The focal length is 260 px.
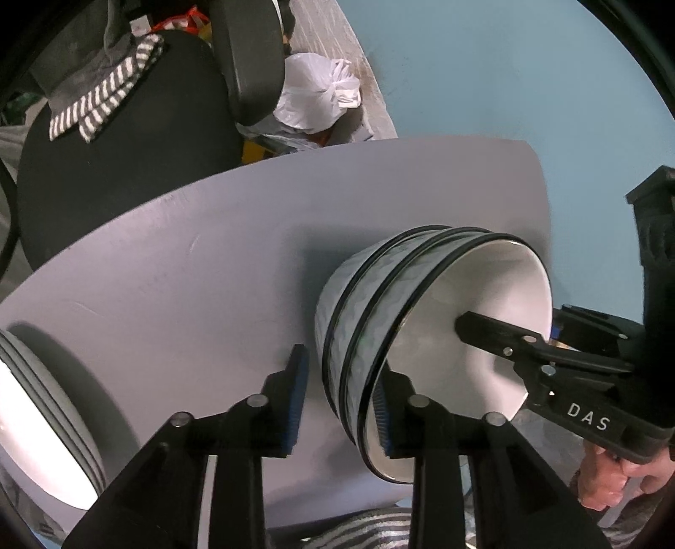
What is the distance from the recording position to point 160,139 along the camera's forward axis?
0.817 feet

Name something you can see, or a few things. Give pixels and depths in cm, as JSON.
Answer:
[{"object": "stacked bowls", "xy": [379, 308], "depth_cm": 7.9}]

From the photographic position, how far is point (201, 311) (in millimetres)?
123

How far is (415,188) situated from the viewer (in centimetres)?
15.0

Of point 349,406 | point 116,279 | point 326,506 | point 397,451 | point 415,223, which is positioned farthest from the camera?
point 326,506

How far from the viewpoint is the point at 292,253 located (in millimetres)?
134

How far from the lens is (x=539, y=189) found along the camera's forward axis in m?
0.199

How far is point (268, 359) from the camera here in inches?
5.46

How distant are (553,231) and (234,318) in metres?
0.324

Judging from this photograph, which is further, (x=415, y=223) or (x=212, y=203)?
(x=415, y=223)

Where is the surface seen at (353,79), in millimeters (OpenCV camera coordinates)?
(33, -390, 385)

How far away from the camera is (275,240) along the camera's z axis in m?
0.130

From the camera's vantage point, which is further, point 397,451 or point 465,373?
point 465,373

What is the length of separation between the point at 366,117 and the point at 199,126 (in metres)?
0.346

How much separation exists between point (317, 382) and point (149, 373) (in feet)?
0.342

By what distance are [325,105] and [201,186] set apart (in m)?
0.416

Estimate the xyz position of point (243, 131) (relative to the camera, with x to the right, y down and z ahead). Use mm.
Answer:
(-197, -324, 459)

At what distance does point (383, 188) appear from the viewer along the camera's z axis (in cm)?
14.3
